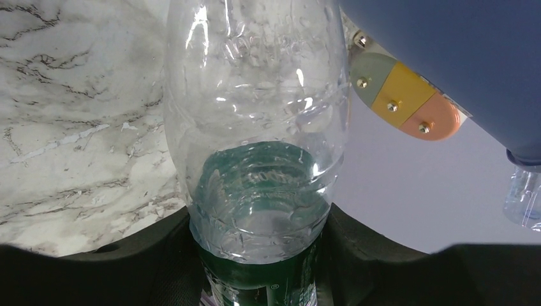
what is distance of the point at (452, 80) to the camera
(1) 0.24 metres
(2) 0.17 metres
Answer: 1
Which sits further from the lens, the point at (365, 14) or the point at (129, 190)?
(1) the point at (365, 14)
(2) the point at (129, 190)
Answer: 2
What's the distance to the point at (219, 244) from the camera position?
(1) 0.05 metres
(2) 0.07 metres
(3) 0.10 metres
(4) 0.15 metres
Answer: 3
